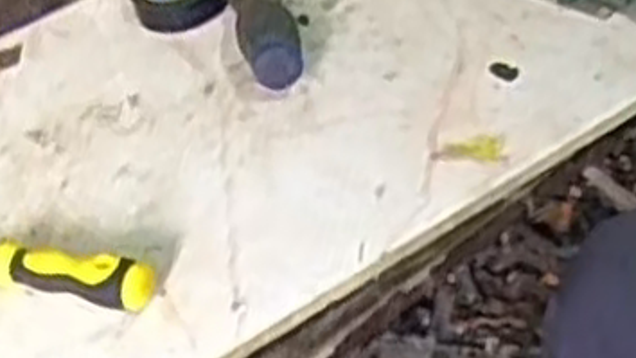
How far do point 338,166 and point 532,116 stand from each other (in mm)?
95

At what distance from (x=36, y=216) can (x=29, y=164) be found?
0.126ft

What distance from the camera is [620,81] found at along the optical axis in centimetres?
58.7

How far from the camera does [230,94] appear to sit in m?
0.636

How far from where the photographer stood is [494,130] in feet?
1.928

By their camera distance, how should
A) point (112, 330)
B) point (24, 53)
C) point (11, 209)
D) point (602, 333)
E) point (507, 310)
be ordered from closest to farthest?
1. point (602, 333)
2. point (112, 330)
3. point (11, 209)
4. point (24, 53)
5. point (507, 310)

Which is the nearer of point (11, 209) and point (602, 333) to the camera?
point (602, 333)

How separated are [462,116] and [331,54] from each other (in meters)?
0.092

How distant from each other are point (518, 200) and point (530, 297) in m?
0.499

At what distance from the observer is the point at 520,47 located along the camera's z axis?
2.058 ft

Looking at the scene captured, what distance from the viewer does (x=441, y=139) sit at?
588 mm

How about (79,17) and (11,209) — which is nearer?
(11,209)

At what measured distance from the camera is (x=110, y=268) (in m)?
0.535

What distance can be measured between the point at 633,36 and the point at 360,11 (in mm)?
150

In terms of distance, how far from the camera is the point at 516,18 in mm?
644

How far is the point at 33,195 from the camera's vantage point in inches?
24.17

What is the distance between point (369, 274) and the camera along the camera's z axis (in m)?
0.540

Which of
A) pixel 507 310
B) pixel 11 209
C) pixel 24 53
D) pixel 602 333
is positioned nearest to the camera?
pixel 602 333

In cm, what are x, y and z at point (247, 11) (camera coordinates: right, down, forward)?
(-3.6, -8.5, 64.8)

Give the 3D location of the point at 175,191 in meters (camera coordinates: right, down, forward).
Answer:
(-0.066, 0.006, 0.592)

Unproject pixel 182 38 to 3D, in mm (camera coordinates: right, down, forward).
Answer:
(-72, -75, 683)

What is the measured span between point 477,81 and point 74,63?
0.220 metres

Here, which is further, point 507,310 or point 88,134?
point 507,310
